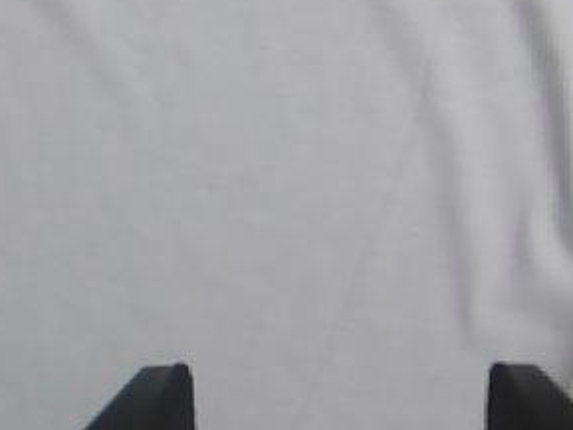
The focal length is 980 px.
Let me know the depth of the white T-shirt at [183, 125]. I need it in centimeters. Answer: 38.5cm
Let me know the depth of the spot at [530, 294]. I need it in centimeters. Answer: 33.6cm
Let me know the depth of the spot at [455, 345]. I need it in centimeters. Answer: 33.9cm
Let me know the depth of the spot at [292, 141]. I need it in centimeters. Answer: 37.1cm
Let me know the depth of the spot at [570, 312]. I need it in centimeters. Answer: 33.2cm
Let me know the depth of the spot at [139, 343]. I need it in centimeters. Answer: 37.1cm
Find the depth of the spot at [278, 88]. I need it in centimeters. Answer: 37.6cm
